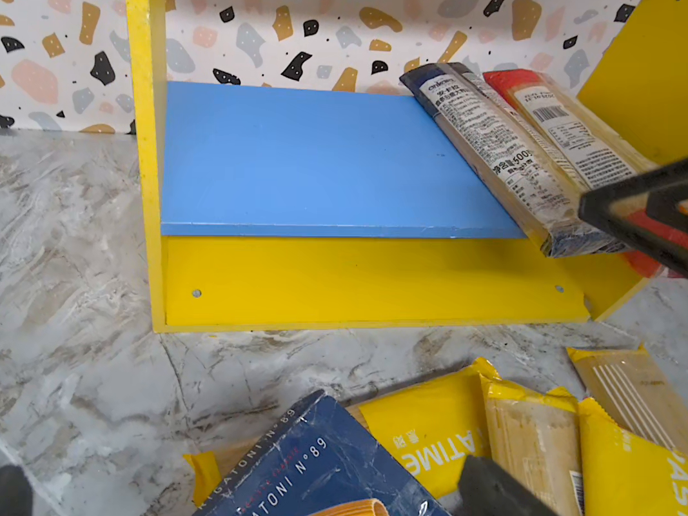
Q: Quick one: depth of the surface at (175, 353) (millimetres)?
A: 393
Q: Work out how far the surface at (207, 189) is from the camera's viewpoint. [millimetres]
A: 338
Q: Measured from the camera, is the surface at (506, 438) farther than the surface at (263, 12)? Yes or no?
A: no
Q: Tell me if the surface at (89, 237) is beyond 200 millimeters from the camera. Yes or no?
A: yes
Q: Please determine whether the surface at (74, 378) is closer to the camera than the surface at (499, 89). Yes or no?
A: yes
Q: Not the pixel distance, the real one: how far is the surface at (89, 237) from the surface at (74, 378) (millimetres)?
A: 162
